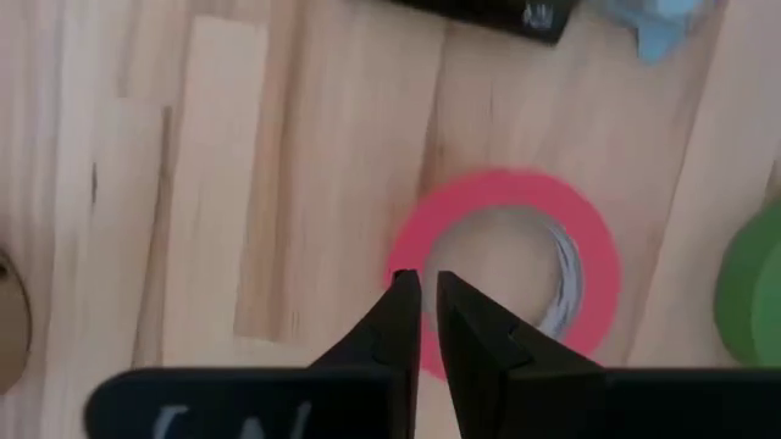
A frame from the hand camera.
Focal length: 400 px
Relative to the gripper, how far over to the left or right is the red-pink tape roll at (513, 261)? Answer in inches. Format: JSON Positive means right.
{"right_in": 2.3}
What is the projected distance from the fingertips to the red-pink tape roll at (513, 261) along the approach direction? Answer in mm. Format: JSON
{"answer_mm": 107}
